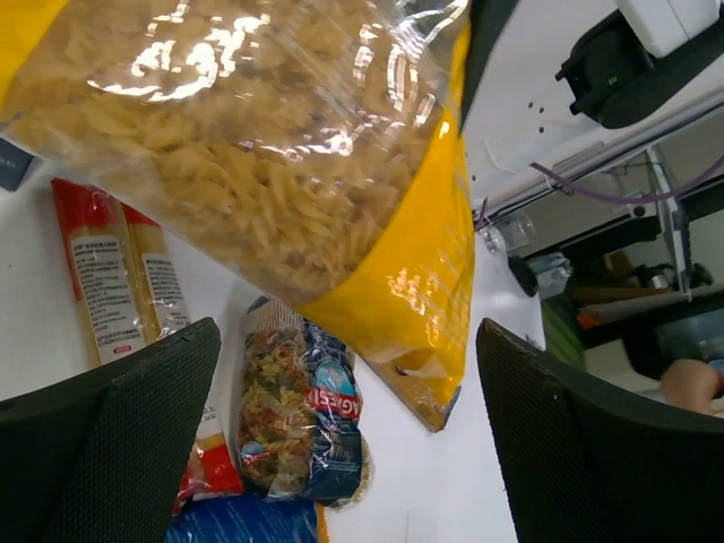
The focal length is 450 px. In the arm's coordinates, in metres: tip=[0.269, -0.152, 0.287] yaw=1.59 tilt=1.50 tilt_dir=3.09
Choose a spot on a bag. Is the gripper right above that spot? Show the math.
Bag: pixel (283, 170)
Spot straight below the gripper: (85, 451)
Error right in the image ≈ -0.037 m, after correcting for the viewing angle (in raw pixels, the point is right of the landing spot)
Error up in the image ≈ 0.038 m
Image right, in the arm's axes = (cos(yaw), sin(yaw)) = (cos(1.59), sin(1.59)) = (-0.019, 1.000)
Image up, in the arm's axes = (-sin(yaw), cos(yaw)) = (-1.000, -0.019)
Move = error right × image right + error up × image up = -0.037 × (-0.019, 1.000) + 0.038 × (-1.000, -0.019) = (-0.037, -0.038) m
New position = tip + move = (0.269, -0.152) + (-0.037, -0.038) = (0.232, -0.190) m
Distance to move = √((-0.037)² + (-0.038)²) = 0.053 m
Lined up (within 0.02 m)? 0.053 ≥ 0.02, so no
